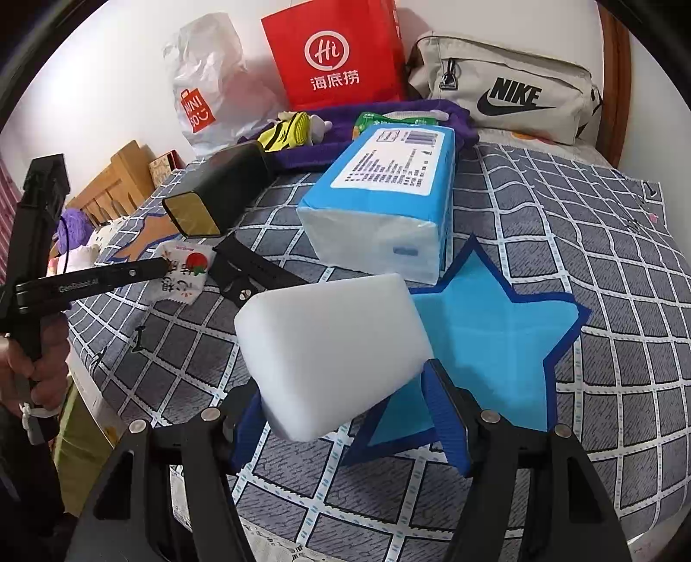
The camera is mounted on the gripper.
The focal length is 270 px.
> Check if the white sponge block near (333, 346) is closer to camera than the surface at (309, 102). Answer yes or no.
yes
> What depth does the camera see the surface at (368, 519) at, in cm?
9.1 cm or so.
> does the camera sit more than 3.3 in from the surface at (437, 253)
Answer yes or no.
yes
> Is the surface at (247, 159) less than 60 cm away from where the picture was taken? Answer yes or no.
yes
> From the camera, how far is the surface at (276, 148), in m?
Around 0.330 m.
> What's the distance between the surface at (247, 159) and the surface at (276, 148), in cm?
My estimate is 8.3 cm.
